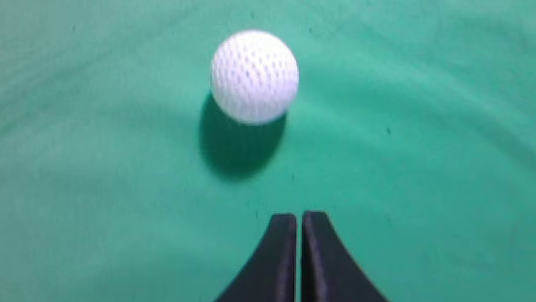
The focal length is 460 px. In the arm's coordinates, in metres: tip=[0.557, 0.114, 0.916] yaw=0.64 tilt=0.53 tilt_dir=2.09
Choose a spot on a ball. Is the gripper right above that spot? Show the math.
Ball: pixel (253, 67)
Spot straight below the gripper: (284, 227)
Offset right in the image: about -0.015 m
Offset up in the image: about 0.066 m
Image right, in the arm's axes = (cos(yaw), sin(yaw)) = (cos(0.64), sin(0.64)) = (0.802, 0.597)
Image up, in the arm's axes = (-sin(yaw), cos(yaw)) = (-0.597, 0.802)
Move = offset right * image right + offset up * image up = -0.015 * (0.802, 0.597) + 0.066 * (-0.597, 0.802) = (-0.051, 0.044) m
Target = tip + move = (0.557, 0.114) + (-0.051, 0.044) = (0.506, 0.158) m
Length of the move = sqrt((-0.051)^2 + 0.044^2) = 0.067 m
Lined up (within 0.02 m)? 0.067 >= 0.02, so no
